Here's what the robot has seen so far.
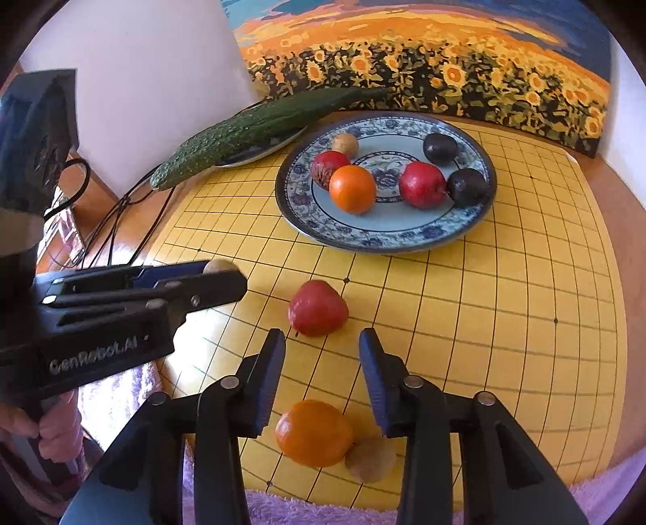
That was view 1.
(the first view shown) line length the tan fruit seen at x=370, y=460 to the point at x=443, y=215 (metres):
0.151
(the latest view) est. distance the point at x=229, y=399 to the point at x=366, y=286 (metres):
0.104
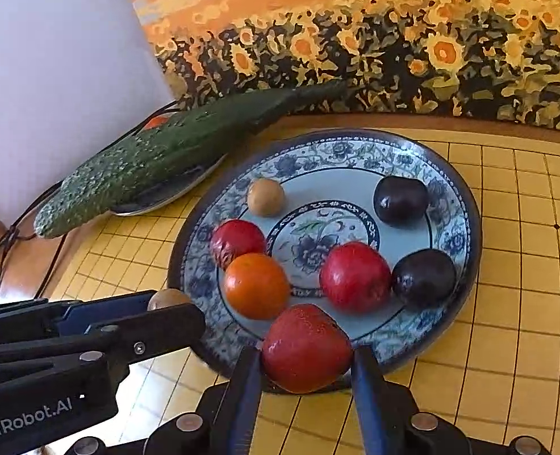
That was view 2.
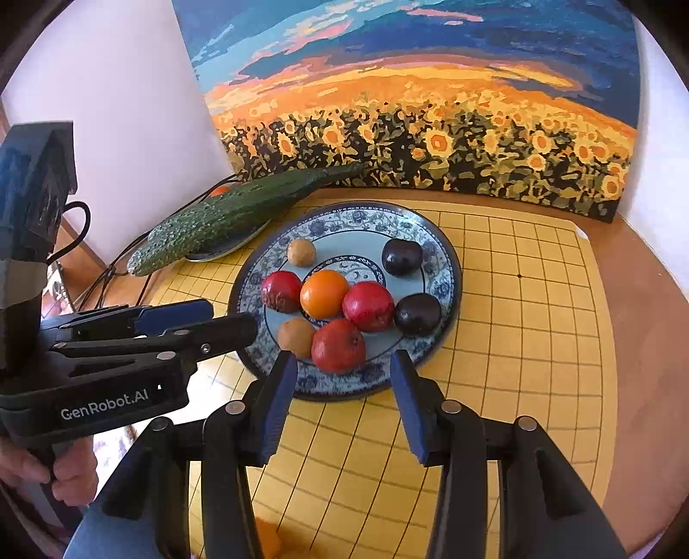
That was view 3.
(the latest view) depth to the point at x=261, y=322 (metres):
0.194
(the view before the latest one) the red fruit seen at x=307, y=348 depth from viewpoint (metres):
0.108
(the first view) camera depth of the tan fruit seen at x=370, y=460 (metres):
0.083
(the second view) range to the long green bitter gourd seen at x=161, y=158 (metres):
0.249
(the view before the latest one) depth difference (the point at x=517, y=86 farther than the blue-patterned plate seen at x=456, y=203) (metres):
0.029
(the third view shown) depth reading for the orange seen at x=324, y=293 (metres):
0.167
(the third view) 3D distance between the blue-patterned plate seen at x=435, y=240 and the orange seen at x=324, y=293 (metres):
0.094
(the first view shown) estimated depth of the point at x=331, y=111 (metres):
0.222
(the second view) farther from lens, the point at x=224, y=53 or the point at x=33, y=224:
point at x=33, y=224
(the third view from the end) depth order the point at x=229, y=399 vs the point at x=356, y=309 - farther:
point at x=356, y=309
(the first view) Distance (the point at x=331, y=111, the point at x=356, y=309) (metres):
0.207
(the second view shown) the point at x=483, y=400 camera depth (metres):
0.116
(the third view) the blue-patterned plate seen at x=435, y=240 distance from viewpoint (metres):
0.191
